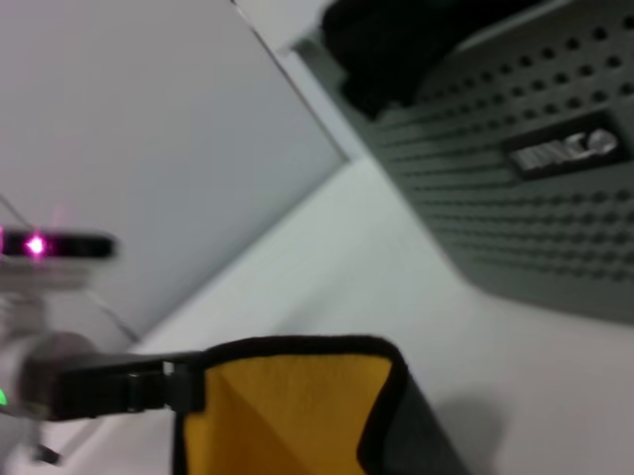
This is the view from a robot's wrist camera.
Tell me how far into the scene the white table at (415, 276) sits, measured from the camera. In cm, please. From the viewpoint of this photo, the white table at (415, 276) is 51.3 cm away.
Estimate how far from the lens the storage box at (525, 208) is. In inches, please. Seen from the camera, the storage box at (525, 208) lies at a depth of 12.1 in.
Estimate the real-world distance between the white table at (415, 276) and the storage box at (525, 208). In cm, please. Going straight from the white table at (415, 276) to the storage box at (525, 208) covers 21.4 cm.
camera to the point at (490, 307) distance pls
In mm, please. Seen from the camera, the point at (490, 307) lies at a depth of 412 mm.
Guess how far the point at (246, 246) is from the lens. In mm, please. Measured from the camera, the point at (246, 246) is 862 mm away.
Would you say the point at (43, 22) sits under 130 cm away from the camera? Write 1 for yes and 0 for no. 1
